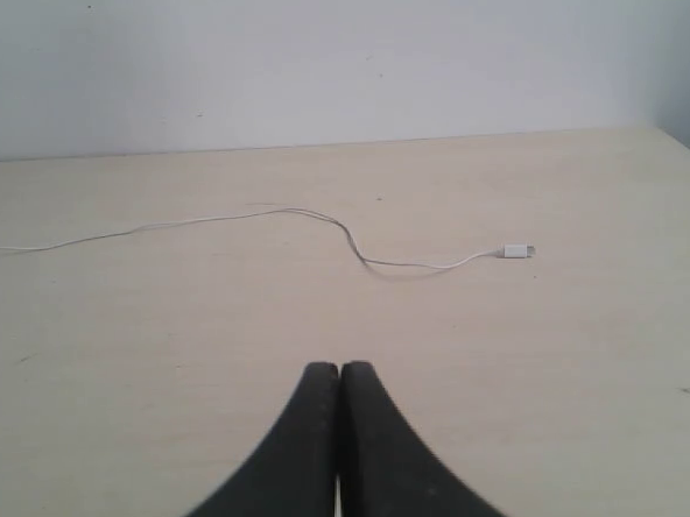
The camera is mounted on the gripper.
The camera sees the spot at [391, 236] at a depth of 51.9 cm.
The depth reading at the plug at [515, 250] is 49.5 cm.
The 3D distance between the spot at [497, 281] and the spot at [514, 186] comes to 17.6 cm.
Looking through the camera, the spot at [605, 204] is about 56.3 cm away.
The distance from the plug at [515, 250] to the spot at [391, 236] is 10.8 cm.
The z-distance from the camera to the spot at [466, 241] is 51.0 cm.
